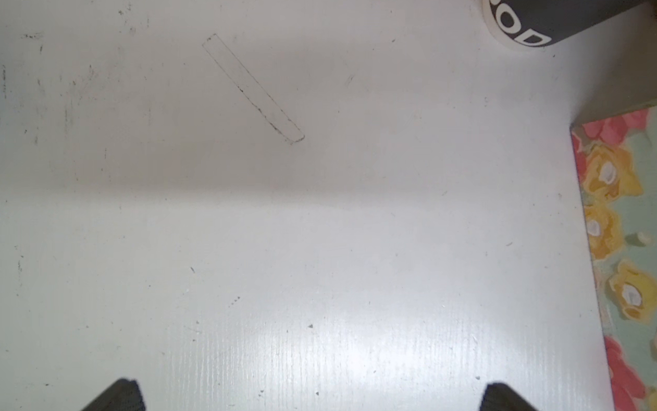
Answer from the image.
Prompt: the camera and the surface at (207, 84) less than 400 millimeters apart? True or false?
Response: True

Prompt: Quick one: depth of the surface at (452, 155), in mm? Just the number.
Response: 251

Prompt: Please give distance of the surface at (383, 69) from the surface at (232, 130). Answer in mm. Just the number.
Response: 113

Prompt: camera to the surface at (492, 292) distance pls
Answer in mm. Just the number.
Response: 255

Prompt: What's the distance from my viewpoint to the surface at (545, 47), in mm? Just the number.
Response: 255

